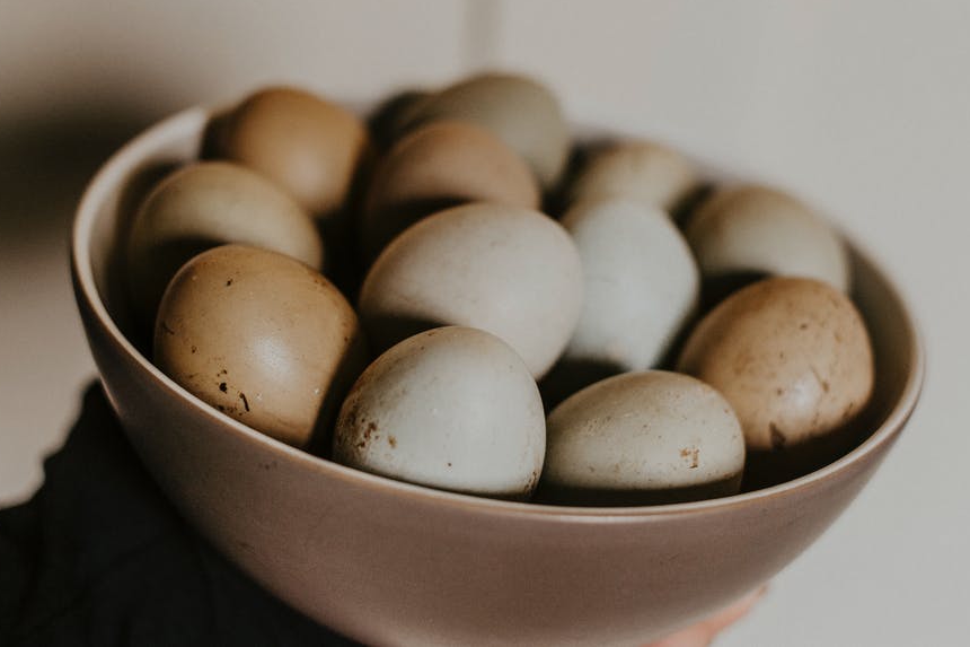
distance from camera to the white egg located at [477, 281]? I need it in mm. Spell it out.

two hundred ninety-one millimetres

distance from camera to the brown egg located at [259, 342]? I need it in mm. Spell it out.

two hundred seventy-five millimetres

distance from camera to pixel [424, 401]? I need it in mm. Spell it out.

two hundred fifty-eight millimetres

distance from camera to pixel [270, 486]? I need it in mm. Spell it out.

two hundred forty-eight millimetres

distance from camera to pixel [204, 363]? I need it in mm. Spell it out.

two hundred seventy-three millimetres

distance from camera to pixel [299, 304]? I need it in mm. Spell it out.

two hundred eighty-three millimetres

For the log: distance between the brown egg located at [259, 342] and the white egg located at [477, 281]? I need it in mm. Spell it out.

forty-nine millimetres

